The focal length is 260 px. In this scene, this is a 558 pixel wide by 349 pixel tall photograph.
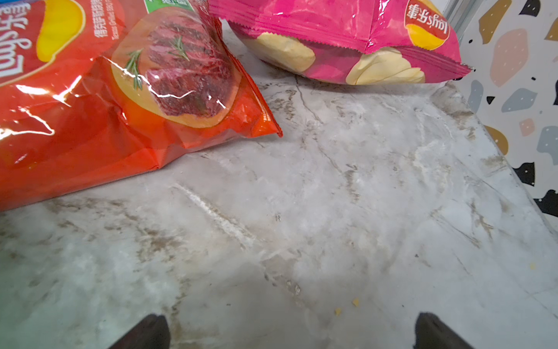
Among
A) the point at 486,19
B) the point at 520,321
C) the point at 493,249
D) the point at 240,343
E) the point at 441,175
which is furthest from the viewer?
the point at 486,19

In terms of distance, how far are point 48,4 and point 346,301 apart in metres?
0.250

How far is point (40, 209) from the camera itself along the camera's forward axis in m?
0.167

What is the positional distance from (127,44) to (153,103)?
3.5cm

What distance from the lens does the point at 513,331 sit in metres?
0.151

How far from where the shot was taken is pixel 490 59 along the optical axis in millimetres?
346

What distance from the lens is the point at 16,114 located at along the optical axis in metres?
0.136

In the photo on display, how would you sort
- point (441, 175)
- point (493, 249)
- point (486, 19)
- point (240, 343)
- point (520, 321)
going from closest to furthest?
point (240, 343)
point (520, 321)
point (493, 249)
point (441, 175)
point (486, 19)

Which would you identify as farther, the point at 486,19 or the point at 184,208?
the point at 486,19

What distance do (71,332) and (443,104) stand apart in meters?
0.362

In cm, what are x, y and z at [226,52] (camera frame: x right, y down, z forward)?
(-3.7, -8.1, 18.8)

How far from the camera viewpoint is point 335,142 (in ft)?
0.755

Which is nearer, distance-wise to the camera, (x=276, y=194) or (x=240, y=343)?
(x=240, y=343)

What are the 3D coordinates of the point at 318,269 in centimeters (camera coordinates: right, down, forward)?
(2.5, 5.6, 16.2)

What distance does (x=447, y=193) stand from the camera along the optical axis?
210 millimetres

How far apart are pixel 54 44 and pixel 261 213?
14.7cm

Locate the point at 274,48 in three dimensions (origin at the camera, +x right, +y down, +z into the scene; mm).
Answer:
(-2, -84, 187)

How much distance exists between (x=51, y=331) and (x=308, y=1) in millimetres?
224

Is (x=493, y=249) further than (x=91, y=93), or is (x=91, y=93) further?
(x=493, y=249)

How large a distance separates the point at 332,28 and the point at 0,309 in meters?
0.239

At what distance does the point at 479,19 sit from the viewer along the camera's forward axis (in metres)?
0.366

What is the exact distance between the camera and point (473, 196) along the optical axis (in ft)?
0.693

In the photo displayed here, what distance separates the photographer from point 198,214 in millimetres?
175
